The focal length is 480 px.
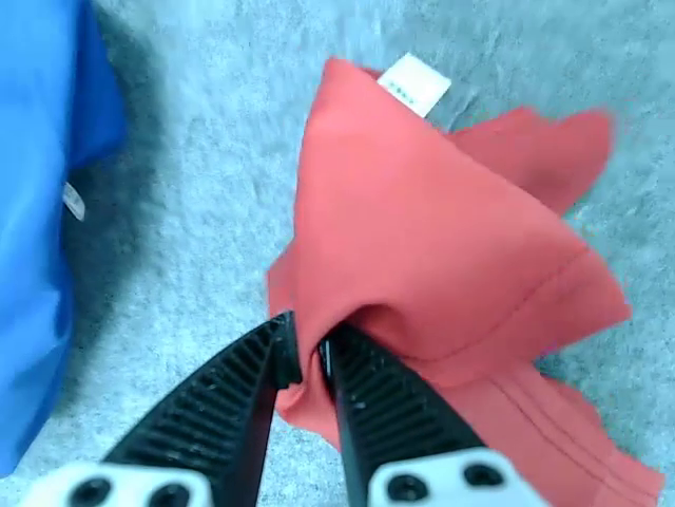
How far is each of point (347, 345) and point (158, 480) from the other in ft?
0.180

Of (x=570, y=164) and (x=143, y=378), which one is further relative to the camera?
(x=143, y=378)

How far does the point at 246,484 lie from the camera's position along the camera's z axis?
0.288ft

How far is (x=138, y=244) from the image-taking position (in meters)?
0.224

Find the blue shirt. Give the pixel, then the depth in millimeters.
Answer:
[32, 211], 171 millimeters

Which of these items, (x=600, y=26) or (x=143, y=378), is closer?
(x=600, y=26)

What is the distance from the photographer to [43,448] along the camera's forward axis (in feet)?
0.837

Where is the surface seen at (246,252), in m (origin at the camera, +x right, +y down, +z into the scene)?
(-0.037, 0.002, 0.223)

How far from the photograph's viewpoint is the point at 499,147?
189 mm

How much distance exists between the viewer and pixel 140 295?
0.756ft

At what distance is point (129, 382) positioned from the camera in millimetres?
243

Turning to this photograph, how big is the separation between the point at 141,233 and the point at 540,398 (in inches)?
7.56

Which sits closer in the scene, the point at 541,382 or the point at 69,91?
the point at 69,91

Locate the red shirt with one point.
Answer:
(443, 243)

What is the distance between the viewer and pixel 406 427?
0.087 metres

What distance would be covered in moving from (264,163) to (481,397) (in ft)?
0.447

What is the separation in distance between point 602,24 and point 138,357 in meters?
0.255

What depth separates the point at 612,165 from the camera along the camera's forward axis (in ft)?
0.683

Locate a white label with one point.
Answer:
(413, 82)

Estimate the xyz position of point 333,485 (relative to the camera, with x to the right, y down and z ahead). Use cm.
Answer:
(0.5, 12.6, 25.6)
